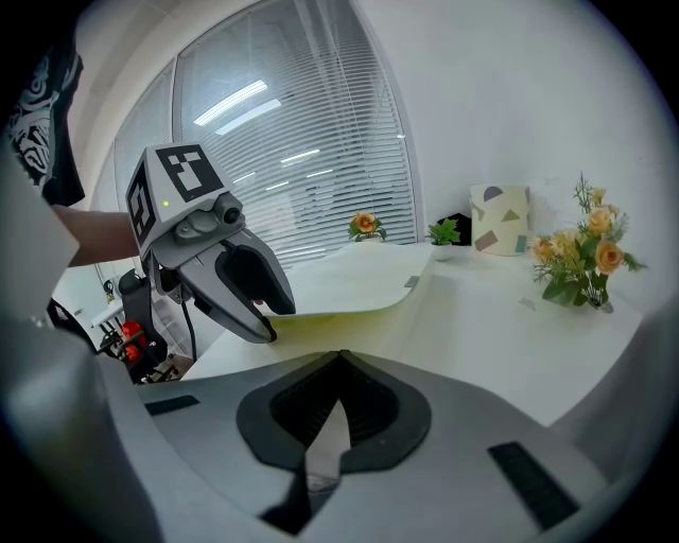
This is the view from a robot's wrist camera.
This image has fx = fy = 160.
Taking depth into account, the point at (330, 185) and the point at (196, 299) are 59.9 cm apart.
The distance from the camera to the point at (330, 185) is 57.7 cm.
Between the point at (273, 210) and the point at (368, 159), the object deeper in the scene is the point at (273, 210).
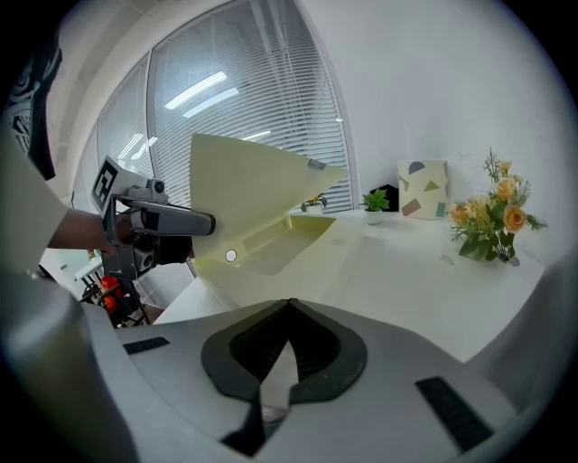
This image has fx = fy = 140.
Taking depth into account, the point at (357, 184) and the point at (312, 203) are 25.9 cm apart.
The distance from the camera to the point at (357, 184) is 55.4 cm.
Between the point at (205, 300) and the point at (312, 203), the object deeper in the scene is the point at (312, 203).
